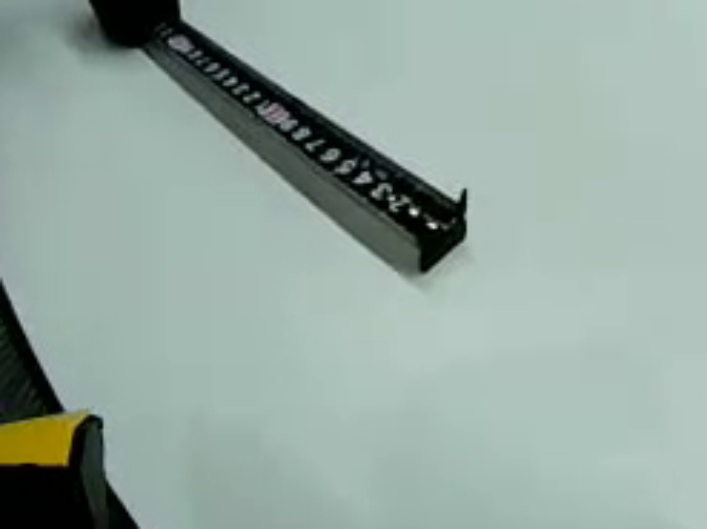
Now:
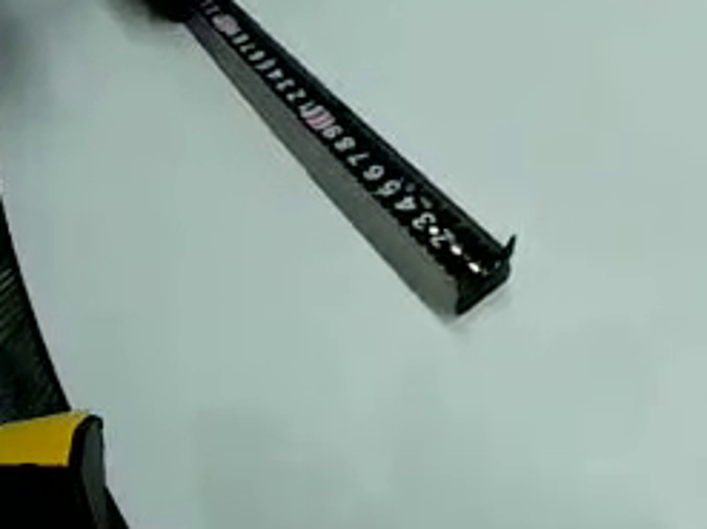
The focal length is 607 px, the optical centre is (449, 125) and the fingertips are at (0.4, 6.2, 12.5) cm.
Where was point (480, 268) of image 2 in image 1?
[438, 225]
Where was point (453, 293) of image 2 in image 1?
[415, 251]
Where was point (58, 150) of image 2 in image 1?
[30, 174]
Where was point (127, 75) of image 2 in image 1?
[89, 99]
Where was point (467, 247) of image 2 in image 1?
[425, 208]
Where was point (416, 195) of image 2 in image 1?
[371, 170]
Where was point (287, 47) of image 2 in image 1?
[240, 56]
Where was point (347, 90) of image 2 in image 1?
[300, 89]
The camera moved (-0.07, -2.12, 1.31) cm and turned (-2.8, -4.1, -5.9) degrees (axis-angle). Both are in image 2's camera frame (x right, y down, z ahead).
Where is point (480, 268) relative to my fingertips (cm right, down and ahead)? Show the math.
Match in image 1: (438, 225)
Lens distortion: small
Without the rotation = (438, 225) rotated by (2.8, 4.1, 5.9) degrees = (473, 195)
Shift in y = 195 - 268 = -73 px
Pixels from centre = 195 - 125 = 70 px
Depth = (focal length * move down - pixels from centre * move ahead) / shift = (607 * (-2.12) - 70 * 1.31) / (-73) = (-1286.84 - 91.7) / (-73) = -1378.54 / (-73) = 18.9 cm
Right of the camera = (x - centre x) * depth / focal length = (480 - 449) * 18.9 / 607 = 1.0 cm
Down from the camera = (y - centre y) * depth / focal length = (268 - 125) * 18.9 / 607 = 4.5 cm
From the fingertips = (right, down, depth) - fingertips = (1.0, 4.5, 18.9) - (0.4, 6.2, 12.5) = (0.6, -1.7, 6.4) cm
Between the fingers? no
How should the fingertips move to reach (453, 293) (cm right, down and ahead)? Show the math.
Match in image 1: (415, 251)
Lens distortion: small
Without the rotation = (415, 251) rotated by (2.8, 4.1, 5.9) degrees = (447, 218)
Shift in y = 218 - 293 = -75 px
Pixels from centre = 218 - 125 = 93 px
Depth = (focal length * move down - pixels from centre * move ahead) / shift = (607 * (-2.12) - 93 * 1.31) / (-75) = (-1286.84 - 121.83) / (-75) = -1408.67 / (-75) = 18.8 cm
Right of the camera = (x - centre x) * depth / focal length = (453 - 449) * 18.8 / 607 = 0.1 cm
Down from the camera = (y - centre y) * depth / focal length = (293 - 125) * 18.8 / 607 = 5.2 cm
From the fingertips = (right, down, depth) - fingertips = (0.1, 5.2, 18.8) - (0.4, 6.2, 12.5) = (-0.3, -1.0, 6.3) cm
Between the fingers? no
